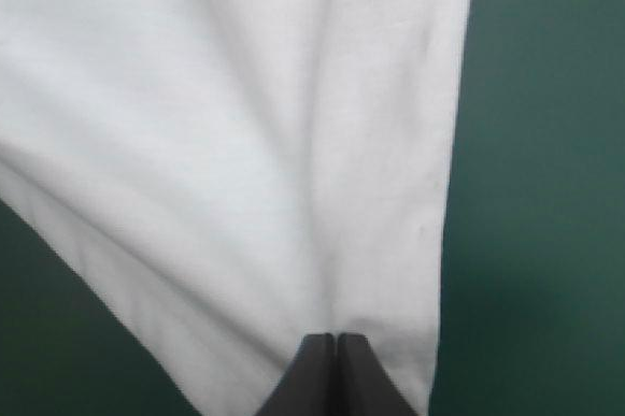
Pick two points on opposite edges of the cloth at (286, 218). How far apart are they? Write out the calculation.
Actual size ≈ 13.3 cm
Edge pixels: (22, 218), (443, 218)
Size in pixels = 443 - 22 = 421 px
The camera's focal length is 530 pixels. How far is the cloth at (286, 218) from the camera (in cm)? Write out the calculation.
Distance from the camera = focal length * actual size / size in pixels = 530 * 13.3 / 421 = 16.7 cm
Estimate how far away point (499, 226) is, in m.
0.161
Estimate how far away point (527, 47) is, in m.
0.157
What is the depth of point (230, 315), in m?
0.155
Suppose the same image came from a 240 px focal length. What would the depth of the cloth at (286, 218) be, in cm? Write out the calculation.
Distance from the camera = focal length * actual size / size in pixels = 240 * 13.3 / 421 = 7.6 cm
